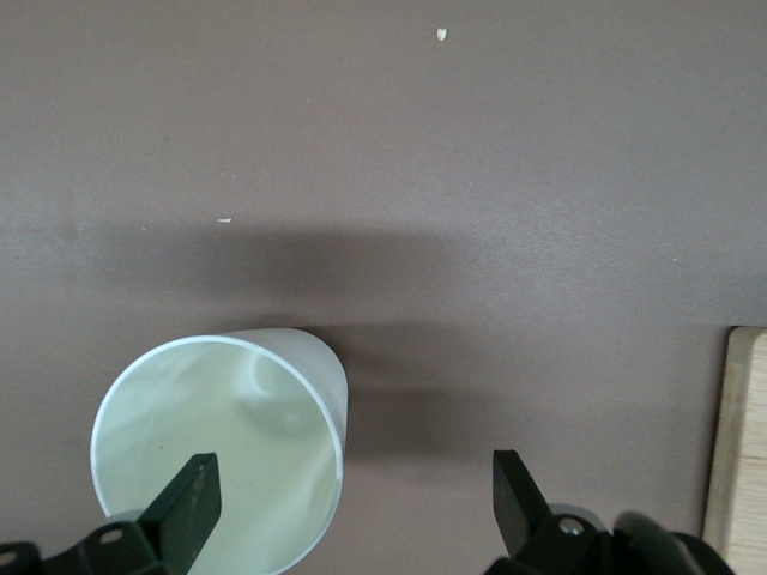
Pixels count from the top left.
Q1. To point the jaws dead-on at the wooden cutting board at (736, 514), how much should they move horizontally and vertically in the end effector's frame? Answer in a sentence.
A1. To line the gripper up with the wooden cutting board, it should move 15.8 centimeters right and 3.8 centimeters down.

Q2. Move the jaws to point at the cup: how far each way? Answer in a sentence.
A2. For the TCP to aim directly at the cup, the required in-plane correction is 4.9 centimeters left and 0.4 centimeters up.

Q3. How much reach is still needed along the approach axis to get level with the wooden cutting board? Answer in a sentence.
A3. Along the tool axis, the wooden cutting board sits beyond the tool tip by 2.4 centimeters.

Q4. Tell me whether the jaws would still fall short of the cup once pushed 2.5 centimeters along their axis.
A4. Yes.

